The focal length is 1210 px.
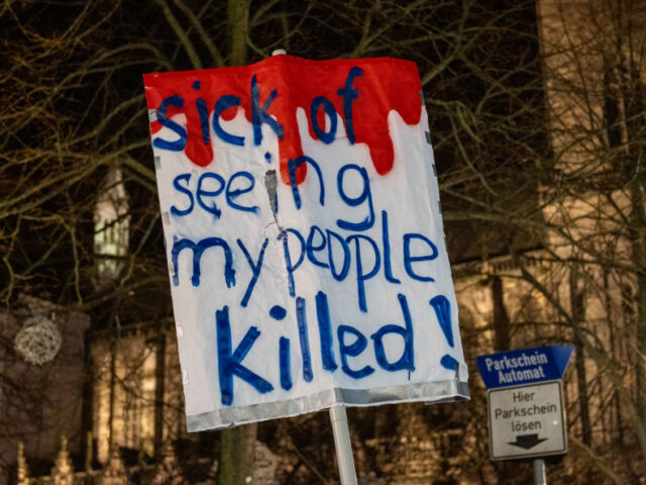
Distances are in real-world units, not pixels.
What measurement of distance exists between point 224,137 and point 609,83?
39.6 feet

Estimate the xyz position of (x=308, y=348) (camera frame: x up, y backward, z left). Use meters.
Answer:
(-0.39, -4.50, 0.05)

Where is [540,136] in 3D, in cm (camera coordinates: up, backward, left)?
(185, -2117, -382)

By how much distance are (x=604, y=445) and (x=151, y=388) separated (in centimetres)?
1458

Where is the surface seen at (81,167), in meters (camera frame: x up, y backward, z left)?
(0.79, -12.67, 2.54)

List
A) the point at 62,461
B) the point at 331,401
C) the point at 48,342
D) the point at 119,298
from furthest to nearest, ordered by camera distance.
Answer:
the point at 62,461 > the point at 48,342 > the point at 119,298 > the point at 331,401

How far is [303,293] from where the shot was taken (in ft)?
15.1

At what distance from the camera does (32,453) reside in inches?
1278

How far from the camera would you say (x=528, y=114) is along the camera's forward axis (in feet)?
54.6

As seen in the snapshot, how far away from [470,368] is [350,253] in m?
19.2

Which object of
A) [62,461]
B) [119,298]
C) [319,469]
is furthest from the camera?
[62,461]

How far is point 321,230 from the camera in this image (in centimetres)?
472

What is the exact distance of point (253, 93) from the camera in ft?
16.3

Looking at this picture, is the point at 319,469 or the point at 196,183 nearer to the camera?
the point at 196,183

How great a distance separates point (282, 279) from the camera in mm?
4645

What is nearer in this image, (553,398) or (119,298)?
(553,398)

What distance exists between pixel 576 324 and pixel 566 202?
639cm

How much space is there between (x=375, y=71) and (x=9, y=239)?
518 inches

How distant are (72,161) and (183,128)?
8.62 m

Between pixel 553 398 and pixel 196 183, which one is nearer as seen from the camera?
pixel 196 183

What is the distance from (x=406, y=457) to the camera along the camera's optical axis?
24594 mm

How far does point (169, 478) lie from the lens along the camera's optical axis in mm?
28750

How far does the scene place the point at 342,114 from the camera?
5.02 m
